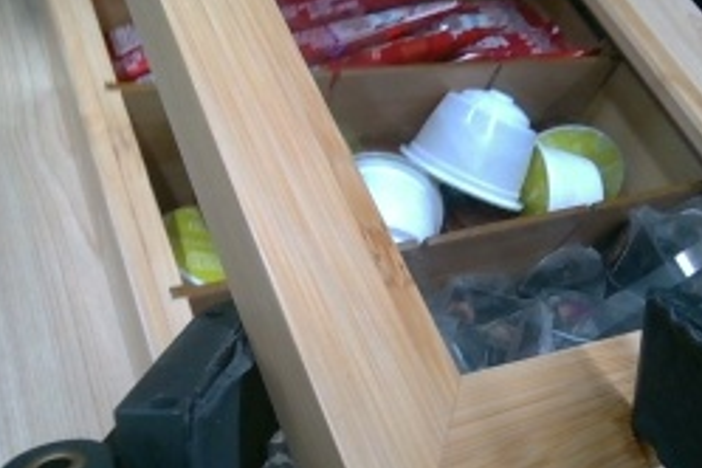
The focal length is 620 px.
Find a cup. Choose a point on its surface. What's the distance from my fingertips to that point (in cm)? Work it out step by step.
Where the fingertips would meet: at (450, 323), depth ≈ 11.2 cm
Cup: at (472, 145), depth ≈ 21.8 cm
Forward = object depth - fingertip depth = 21.8 - 11.2 = 10.6 cm
Right of the fingertips ≈ 1.6 cm
Down from the fingertips ≈ -5.7 cm
Straight-line distance = sqrt(forward^2 + right^2 + down^2) = sqrt(10.6^2 + 1.6^2 + (-5.7)^2) = 12.1 cm
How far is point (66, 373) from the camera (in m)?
0.200
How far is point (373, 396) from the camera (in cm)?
8.2
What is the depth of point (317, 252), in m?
0.088
